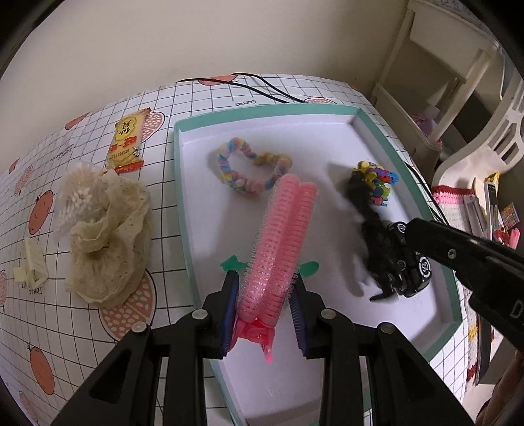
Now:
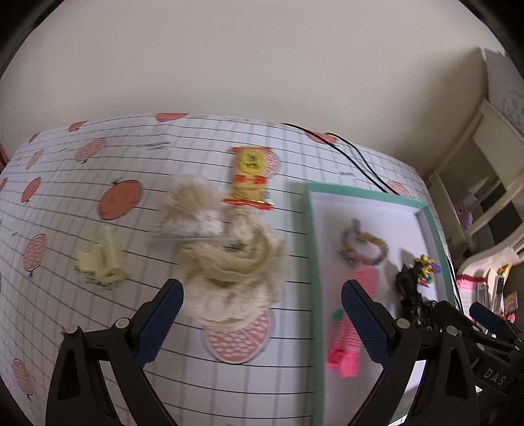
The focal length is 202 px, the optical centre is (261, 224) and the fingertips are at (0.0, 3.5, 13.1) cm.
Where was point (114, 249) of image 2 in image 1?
[30, 255]
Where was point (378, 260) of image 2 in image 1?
[273, 180]
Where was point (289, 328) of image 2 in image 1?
[170, 294]
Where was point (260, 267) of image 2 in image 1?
[103, 226]
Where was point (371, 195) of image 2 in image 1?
[270, 111]
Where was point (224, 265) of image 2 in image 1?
[85, 236]
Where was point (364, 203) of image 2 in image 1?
[263, 124]
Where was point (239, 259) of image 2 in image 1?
[93, 224]
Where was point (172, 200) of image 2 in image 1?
[62, 193]
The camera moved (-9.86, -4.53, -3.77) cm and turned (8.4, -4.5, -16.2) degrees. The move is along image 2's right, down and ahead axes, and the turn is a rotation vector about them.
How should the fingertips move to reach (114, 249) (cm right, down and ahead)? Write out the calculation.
In image 1: (30, 255)
Lens distortion: too large to triangulate
Depth by eye ≈ 15.7 cm
Right of the camera ≈ -14.3 cm
Down from the camera ≈ 2.4 cm
Offset = (right, down, depth) − fingertips = (-14.3, 2.4, 15.7) − (0.0, 3.5, 13.1) = (-14.3, -1.1, 2.6) cm
Between the fingers? no
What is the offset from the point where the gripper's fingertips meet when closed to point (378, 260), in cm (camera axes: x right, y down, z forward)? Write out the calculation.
In image 1: (273, 180)
Lens distortion: too large to triangulate
Depth by eye ≈ 18.7 cm
Right of the camera ≈ 12.6 cm
Down from the camera ≈ 3.9 cm
Offset = (right, down, depth) − fingertips = (12.6, 3.9, 18.7) − (0.0, 3.5, 13.1) = (12.6, 0.4, 5.6) cm
Between the fingers? no
